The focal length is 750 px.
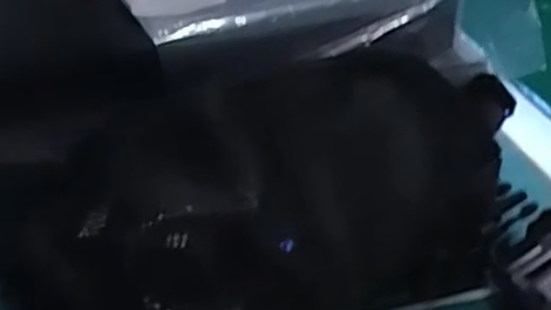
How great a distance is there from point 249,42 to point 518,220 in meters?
0.184

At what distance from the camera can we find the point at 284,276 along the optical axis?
0.381 m

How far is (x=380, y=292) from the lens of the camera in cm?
38.9

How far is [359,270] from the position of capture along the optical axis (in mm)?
388

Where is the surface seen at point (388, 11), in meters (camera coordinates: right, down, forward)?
(0.068, -0.087, 0.455)

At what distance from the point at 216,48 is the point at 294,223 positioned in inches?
4.58

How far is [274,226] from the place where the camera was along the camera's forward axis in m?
0.385

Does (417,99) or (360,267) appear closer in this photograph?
(360,267)

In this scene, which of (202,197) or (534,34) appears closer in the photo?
(202,197)

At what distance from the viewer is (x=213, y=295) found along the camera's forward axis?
1.235ft

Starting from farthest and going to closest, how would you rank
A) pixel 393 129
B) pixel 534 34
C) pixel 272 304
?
pixel 534 34
pixel 393 129
pixel 272 304

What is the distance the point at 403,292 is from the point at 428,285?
1.4 cm

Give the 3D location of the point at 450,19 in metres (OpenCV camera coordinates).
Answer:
(0.110, -0.085, 0.474)

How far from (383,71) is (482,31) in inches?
3.86

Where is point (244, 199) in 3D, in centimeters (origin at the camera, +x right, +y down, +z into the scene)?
(-1.6, 2.3, 38.8)

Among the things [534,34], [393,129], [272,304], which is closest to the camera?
[272,304]

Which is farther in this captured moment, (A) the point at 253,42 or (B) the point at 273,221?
(A) the point at 253,42

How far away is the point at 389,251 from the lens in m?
0.391

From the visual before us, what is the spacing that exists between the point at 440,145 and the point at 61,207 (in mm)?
208

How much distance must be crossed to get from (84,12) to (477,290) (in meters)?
0.277

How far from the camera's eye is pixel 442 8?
0.468m

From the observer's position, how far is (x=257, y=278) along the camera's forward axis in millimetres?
378

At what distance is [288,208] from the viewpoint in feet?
1.288
